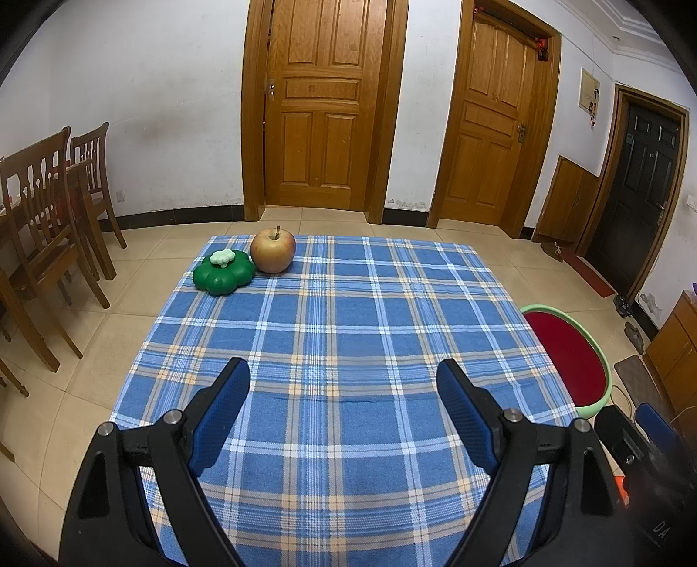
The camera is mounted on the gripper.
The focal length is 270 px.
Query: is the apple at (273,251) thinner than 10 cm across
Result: yes
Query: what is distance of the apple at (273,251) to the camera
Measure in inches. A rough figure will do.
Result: 15 in
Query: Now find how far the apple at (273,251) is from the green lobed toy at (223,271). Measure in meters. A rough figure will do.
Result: 0.08 m
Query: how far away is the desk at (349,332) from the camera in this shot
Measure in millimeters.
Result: 320 mm
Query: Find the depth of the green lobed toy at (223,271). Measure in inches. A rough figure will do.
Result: 14 in
